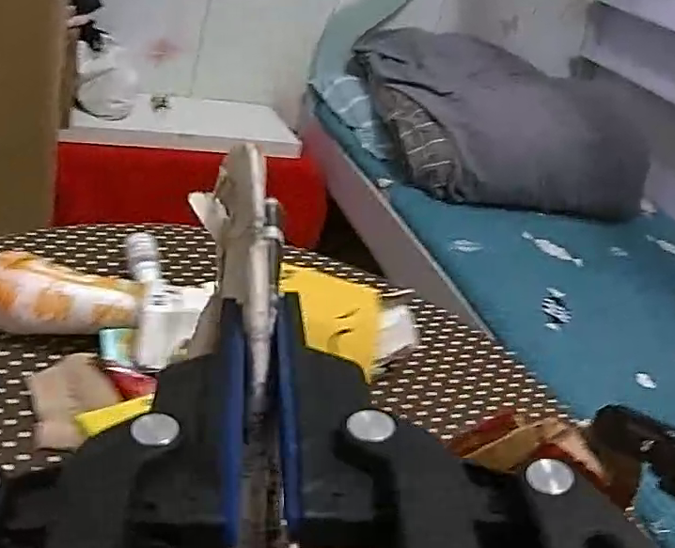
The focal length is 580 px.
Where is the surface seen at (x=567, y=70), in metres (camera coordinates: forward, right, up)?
(2.199, 0.996, 0.805)

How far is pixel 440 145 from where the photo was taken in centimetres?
137.0

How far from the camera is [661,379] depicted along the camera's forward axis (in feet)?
3.334

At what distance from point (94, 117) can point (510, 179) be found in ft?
3.618

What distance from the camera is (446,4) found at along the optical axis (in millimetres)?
1827

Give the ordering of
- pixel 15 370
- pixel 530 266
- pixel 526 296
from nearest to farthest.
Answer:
pixel 15 370, pixel 526 296, pixel 530 266

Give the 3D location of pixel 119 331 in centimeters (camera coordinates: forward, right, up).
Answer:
(34.3, -13.4, -3.9)

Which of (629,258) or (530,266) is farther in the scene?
(629,258)

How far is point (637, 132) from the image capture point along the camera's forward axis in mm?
1603

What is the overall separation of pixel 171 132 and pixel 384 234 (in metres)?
0.623

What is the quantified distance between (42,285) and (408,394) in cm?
26.1

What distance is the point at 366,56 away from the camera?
170.3 cm

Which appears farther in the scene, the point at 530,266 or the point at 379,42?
the point at 379,42

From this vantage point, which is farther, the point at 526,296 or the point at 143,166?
the point at 143,166

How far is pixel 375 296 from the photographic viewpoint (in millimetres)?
360

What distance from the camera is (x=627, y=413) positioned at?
0.256 m

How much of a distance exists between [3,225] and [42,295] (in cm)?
84.2

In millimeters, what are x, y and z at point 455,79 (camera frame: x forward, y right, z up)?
(1524, 340, 527)

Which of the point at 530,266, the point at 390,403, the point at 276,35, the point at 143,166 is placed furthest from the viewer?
the point at 276,35

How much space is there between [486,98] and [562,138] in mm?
245

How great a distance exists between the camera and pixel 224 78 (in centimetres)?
171.6

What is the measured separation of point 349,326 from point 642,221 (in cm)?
177.6

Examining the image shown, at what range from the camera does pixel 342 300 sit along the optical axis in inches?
13.52
